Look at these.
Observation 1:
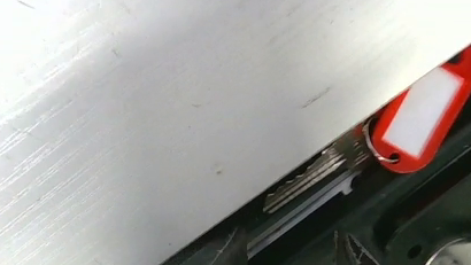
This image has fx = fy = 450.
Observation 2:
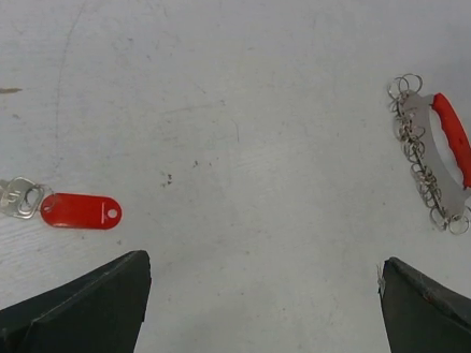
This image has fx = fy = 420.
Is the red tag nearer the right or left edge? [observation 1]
right

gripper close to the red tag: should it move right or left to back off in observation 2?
right

